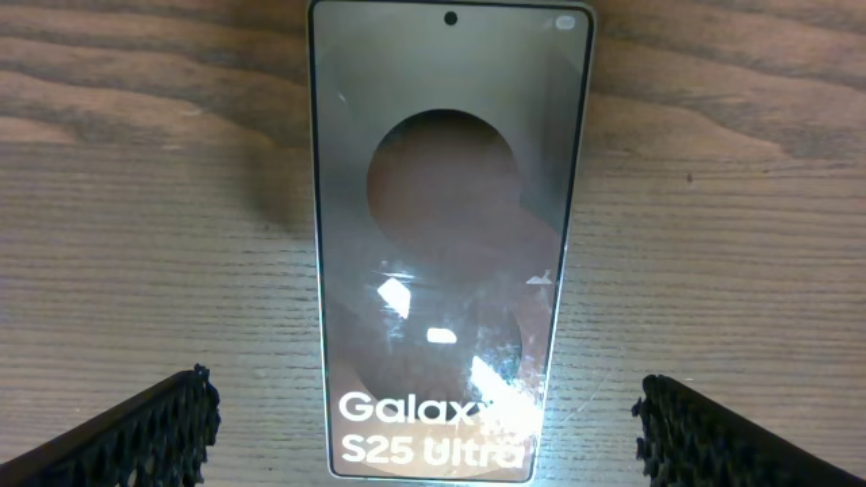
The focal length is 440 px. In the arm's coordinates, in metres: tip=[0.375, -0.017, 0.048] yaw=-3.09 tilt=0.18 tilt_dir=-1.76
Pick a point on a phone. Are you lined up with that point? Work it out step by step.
Phone: pixel (447, 232)
Spot straight below the gripper: (426, 306)
Gap right in the image: about 0.006 m
Gap up in the image: about 0.025 m
Image right, in the arm's axes = (cos(yaw), sin(yaw)) = (cos(-3.09), sin(-3.09)) = (-0.999, -0.052)
Image up, in the arm's axes = (-sin(yaw), cos(yaw)) = (0.052, -0.999)
Move = gap right * image right + gap up * image up = 0.006 * (-0.999, -0.052) + 0.025 * (0.052, -0.999) = (-0.005, -0.025) m
Target = tip + move = (0.375, -0.017) + (-0.005, -0.025) = (0.370, -0.042) m
Length of the move = sqrt((-0.005)^2 + (-0.025)^2) = 0.025 m
Lined up (within 0.02 m)? 0.025 >= 0.02, so no
